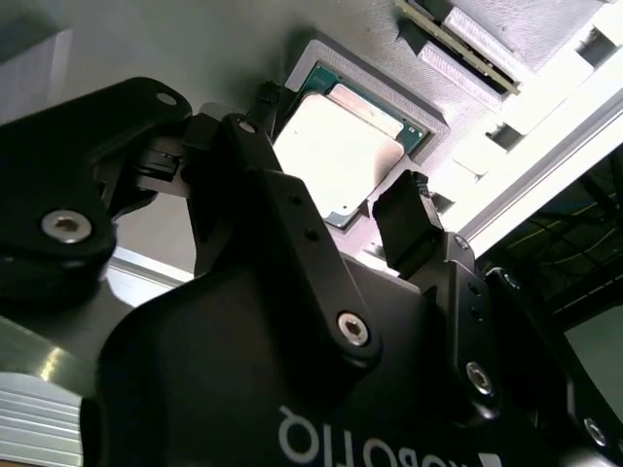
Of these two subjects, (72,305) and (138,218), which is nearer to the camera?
(72,305)

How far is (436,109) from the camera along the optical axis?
14.2cm

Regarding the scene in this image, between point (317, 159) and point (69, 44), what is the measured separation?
0.09 meters

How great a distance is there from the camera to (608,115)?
0.497 feet

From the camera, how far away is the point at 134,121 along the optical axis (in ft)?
0.30

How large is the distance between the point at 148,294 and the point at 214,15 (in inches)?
6.08

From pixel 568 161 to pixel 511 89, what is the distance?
2.98 inches

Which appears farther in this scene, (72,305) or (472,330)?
(472,330)

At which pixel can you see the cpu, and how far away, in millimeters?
(340, 151), 144 millimeters

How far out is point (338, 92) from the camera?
5.12 inches

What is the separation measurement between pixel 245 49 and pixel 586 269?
5.320 ft

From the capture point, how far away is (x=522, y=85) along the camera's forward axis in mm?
112

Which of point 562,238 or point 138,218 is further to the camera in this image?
point 562,238

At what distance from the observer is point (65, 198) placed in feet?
0.22

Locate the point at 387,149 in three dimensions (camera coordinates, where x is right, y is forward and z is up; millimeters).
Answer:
(29, 143, 31)

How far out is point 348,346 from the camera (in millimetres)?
65

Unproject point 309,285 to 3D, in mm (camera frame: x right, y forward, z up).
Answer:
(0, 71, -10)

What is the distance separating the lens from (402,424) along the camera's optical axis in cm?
6.9
